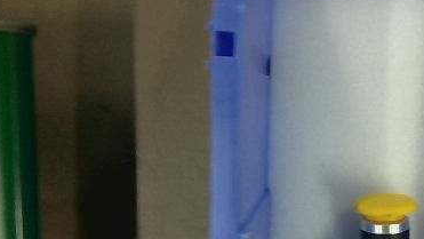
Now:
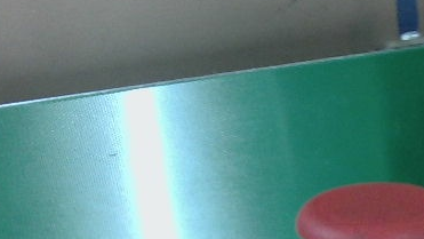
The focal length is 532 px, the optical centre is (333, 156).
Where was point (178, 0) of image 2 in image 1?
out of view
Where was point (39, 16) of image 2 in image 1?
out of view
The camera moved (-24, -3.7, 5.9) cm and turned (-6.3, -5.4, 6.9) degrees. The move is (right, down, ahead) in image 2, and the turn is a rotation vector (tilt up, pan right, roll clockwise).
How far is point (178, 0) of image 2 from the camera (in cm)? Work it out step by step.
In image 1: out of view, so can't triangulate
Depth ≈ 31.0 cm
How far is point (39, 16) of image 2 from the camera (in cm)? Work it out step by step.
In image 1: out of view, so can't triangulate
Depth ≈ 31.6 cm
